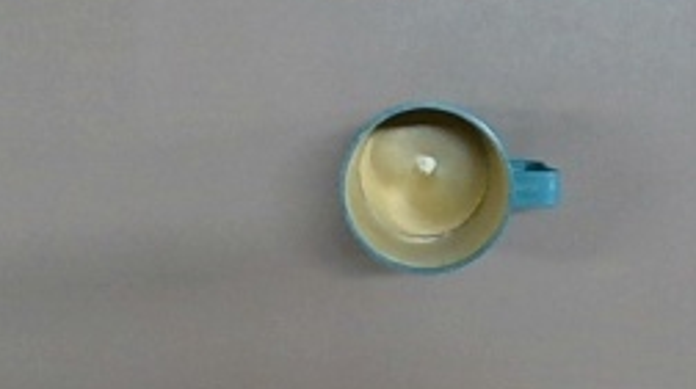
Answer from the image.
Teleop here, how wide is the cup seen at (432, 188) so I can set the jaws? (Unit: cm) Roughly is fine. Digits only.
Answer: 9
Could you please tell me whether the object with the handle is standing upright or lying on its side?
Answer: It is standing upright.
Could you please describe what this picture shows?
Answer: The picture shows a blue mug with a cream-coloured inside, seen from above on a plain grey surface.
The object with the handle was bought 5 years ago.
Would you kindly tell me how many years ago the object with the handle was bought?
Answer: It was bought 5 years ago.
